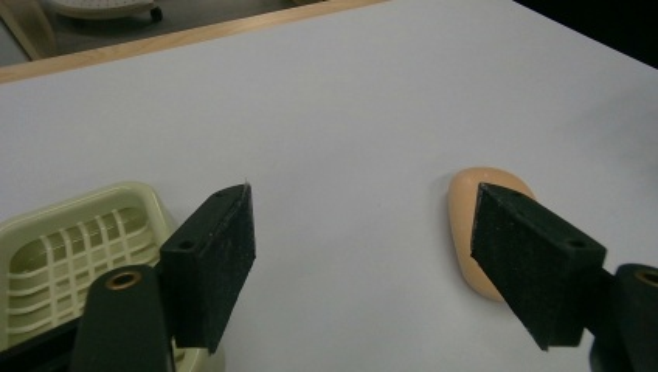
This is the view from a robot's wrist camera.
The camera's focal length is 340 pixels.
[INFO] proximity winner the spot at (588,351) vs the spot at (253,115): The spot at (588,351).
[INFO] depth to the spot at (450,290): 7.5 in.
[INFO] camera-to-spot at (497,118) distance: 11.4 in.
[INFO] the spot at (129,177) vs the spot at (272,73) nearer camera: The spot at (129,177).
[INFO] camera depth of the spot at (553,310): 2.8 in.
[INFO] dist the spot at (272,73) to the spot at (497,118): 8.1 in.
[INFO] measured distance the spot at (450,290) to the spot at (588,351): 2.8 in.
